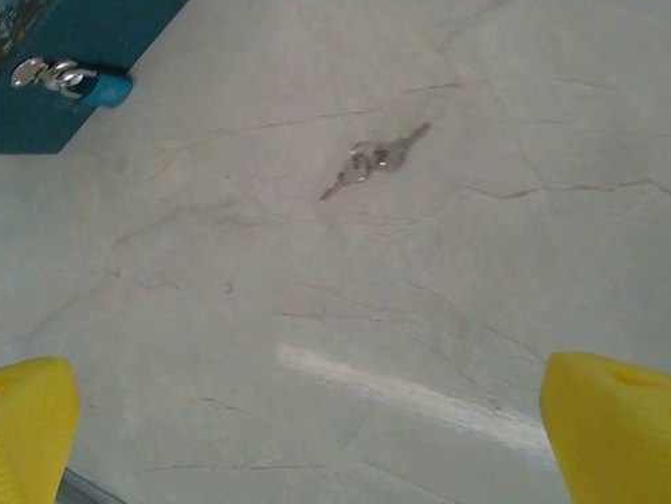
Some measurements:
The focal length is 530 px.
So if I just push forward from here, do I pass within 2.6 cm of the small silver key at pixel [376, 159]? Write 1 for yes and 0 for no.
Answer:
0
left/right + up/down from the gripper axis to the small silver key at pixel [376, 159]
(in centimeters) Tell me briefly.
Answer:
It's 3.4 cm right and 2.7 cm down.
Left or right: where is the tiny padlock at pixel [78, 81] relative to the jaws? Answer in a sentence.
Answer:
From the hand's current position, the tiny padlock at pixel [78, 81] is to the left.
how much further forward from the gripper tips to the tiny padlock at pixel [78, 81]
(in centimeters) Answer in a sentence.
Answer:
The gripper's remaining advance to be level with the tiny padlock at pixel [78, 81] is 22.2 cm.
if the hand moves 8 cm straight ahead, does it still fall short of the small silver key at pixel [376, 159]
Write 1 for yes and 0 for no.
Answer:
1
